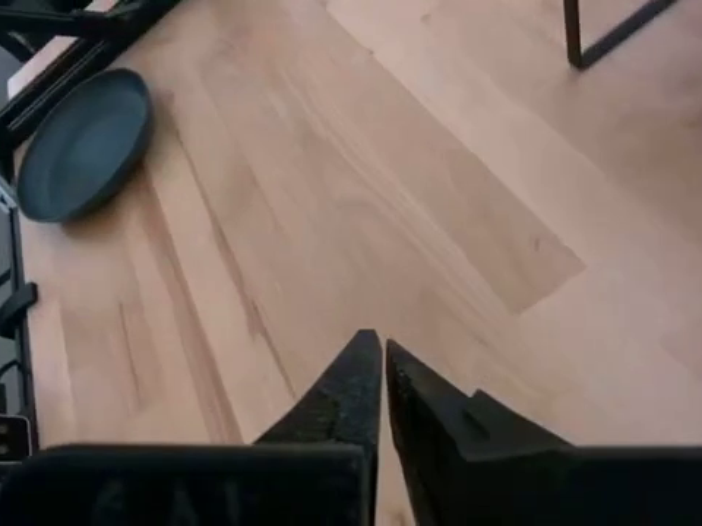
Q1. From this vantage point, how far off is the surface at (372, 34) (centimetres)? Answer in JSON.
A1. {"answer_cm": 41.0}

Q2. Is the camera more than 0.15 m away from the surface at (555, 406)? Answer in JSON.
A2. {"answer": true}

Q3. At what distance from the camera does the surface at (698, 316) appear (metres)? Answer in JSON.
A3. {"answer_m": 0.238}

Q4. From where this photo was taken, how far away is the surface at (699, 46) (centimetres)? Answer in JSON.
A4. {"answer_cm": 29.0}

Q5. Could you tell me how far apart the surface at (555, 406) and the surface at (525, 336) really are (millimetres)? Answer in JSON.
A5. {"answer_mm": 39}

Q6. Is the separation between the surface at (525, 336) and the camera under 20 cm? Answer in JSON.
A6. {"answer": false}

